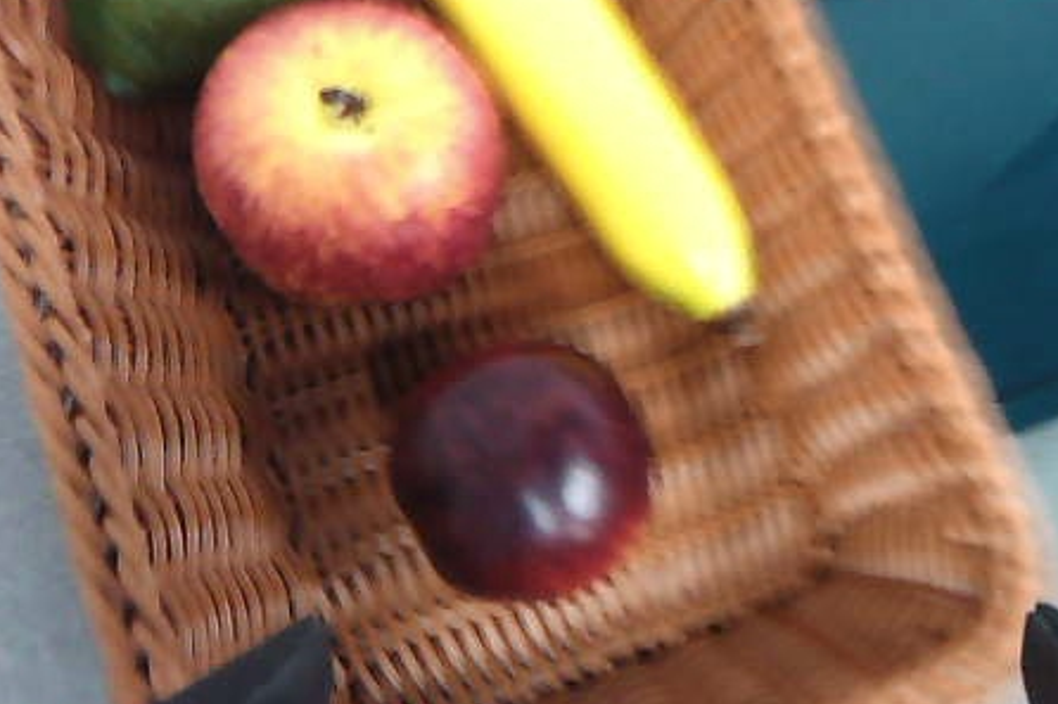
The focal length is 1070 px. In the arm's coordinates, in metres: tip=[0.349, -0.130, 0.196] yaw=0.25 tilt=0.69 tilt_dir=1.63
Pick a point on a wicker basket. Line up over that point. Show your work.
Wicker basket: at (824, 593)
Spot straight below the gripper: (597, 694)
Gap right in the picture ≈ 0.059 m
Gap up in the picture ≈ 0.025 m
Picture right, in the arm's axes = (cos(yaw), sin(yaw)) = (cos(0.25), sin(0.25)) = (0.969, 0.247)
Picture up, in the arm's axes = (-sin(yaw), cos(yaw)) = (-0.247, 0.969)
Move = gap right · picture right + gap up · picture up = 0.059 · (0.969, 0.247) + 0.025 · (-0.247, 0.969) = (0.051, 0.039) m
New position = tip + move = (0.349, -0.130) + (0.051, 0.039) = (0.400, -0.091) m
Distance to move = √(0.051² + 0.039²) = 0.064 m
Lined up before the move (within 0.02 m)? 0.064 ≥ 0.02, so no
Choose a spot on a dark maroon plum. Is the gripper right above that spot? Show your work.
Dark maroon plum: at (518, 451)
Spot straight below the gripper: (597, 694)
Gap right in the picture ≈ -0.021 m
Gap up in the picture ≈ 0.048 m
Picture right, in the arm's axes = (cos(yaw), sin(yaw)) = (cos(0.25), sin(0.25)) = (0.969, 0.247)
Picture up, in the arm's axes = (-sin(yaw), cos(yaw)) = (-0.247, 0.969)
Move = gap right · picture right + gap up · picture up = -0.021 · (0.969, 0.247) + 0.048 · (-0.247, 0.969) = (-0.032, 0.041) m
New position = tip + move = (0.349, -0.130) + (-0.032, 0.041) = (0.317, -0.089) m
Distance to move = √((-0.032)² + 0.041²) = 0.052 m
Lined up (within 0.02 m)? 0.052 ≥ 0.02, so no
